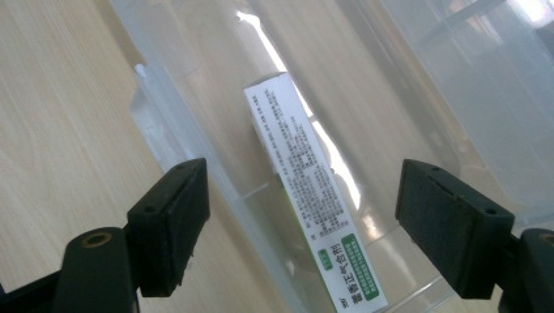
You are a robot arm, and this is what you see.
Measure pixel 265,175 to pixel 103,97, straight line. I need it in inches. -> roughly 6.3in
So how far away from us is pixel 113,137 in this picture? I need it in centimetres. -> 24.8cm.
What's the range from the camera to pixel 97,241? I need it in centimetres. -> Estimated at 6.6cm.
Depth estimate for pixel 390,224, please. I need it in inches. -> Maybe 10.0in.
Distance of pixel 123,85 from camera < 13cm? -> No.
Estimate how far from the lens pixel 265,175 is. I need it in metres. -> Somewhere near 0.252m.
